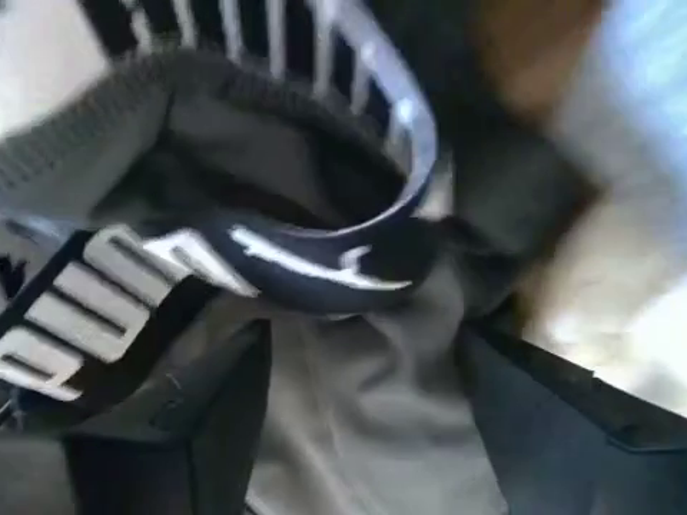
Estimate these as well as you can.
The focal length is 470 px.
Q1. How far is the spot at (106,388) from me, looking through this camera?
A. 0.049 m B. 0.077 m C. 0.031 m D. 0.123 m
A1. D

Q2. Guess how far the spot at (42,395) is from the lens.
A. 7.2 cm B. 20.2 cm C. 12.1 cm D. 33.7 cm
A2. C

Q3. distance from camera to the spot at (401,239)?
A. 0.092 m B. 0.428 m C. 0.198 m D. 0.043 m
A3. A

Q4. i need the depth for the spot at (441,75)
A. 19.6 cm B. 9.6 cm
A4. B

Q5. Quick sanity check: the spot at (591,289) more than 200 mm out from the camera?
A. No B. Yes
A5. A

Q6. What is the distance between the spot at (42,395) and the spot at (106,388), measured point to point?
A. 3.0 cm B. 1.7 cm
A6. B

